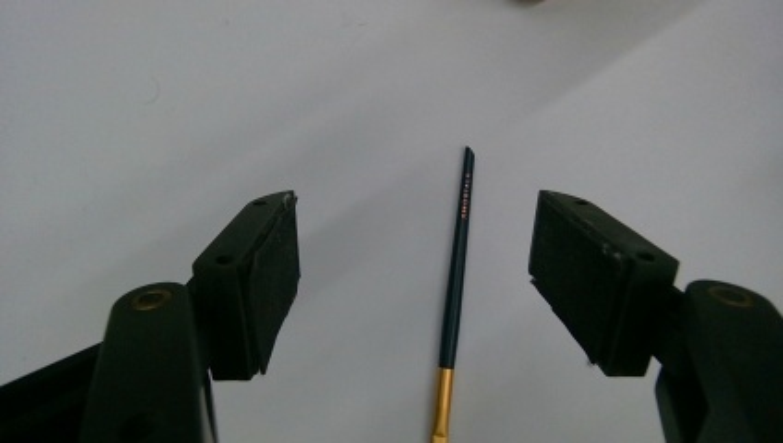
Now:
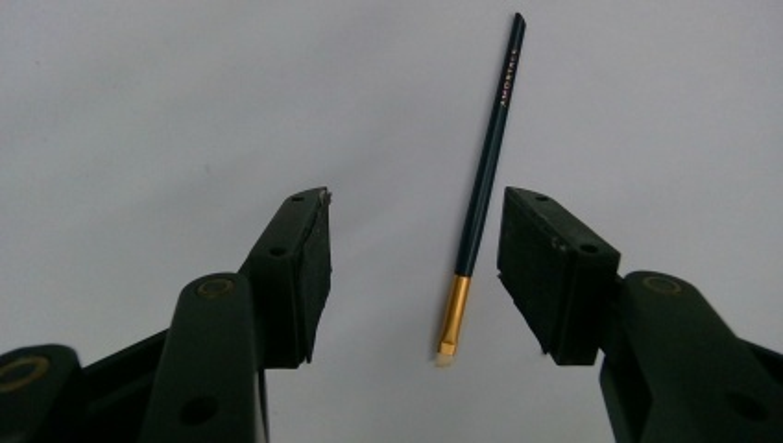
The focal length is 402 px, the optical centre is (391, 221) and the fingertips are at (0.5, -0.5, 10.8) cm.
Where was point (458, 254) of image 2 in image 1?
[440, 347]
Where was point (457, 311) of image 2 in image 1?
[444, 402]
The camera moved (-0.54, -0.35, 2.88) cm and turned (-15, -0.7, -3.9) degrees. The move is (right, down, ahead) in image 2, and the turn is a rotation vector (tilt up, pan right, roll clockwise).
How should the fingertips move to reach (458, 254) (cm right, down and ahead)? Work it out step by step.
Same point in image 1: (440, 347)
Lens distortion: small
Without the rotation = (440, 347) rotated by (15, 0.7, 3.9) degrees = (438, 241)
Shift in x = 438 - 458 = -20 px
Pixels from centre = 438 - 391 = 47 px
Depth = (focal length · move right - pixels from centre · move ahead) / shift = (402 · (-0.54) - 47 · 2.88) / (-20) = (-217.08 - 135.36) / (-20) = -352.44 / (-20) = 17.6 cm
Right of the camera = (x - centre x) · depth / focal length = (458 - 391) · 17.6 / 402 = 2.9 cm
Down from the camera = (y - centre y) · depth / focal length = (254 - 221) · 17.6 / 402 = 1.4 cm
Offset = (right, down, depth) - fingertips = (2.9, 1.4, 17.6) - (0.5, -0.5, 10.8) = (2.4, 1.9, 6.8) cm
If I closed now, would that point be between the fingertips? no
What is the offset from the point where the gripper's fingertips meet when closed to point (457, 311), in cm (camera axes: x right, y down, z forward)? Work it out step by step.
Same point in image 1: (444, 402)
Lens distortion: small
Without the rotation = (444, 402) rotated by (15, 0.7, 3.9) degrees = (437, 290)
Shift in y = 290 - 311 = -21 px
Pixels from centre = 290 - 221 = 69 px
Depth = (focal length · move down - pixels from centre · move ahead) / shift = (402 · (-0.35) - 69 · 2.88) / (-21) = (-140.7 - 198.72) / (-21) = -339.42 / (-21) = 16.2 cm
Right of the camera = (x - centre x) · depth / focal length = (457 - 391) · 16.2 / 402 = 2.7 cm
Down from the camera = (y - centre y) · depth / focal length = (311 - 221) · 16.2 / 402 = 3.6 cm
Offset = (right, down, depth) - fingertips = (2.7, 3.6, 16.2) - (0.5, -0.5, 10.8) = (2.2, 4.1, 5.4) cm
If I closed now, would that point be between the fingertips? no
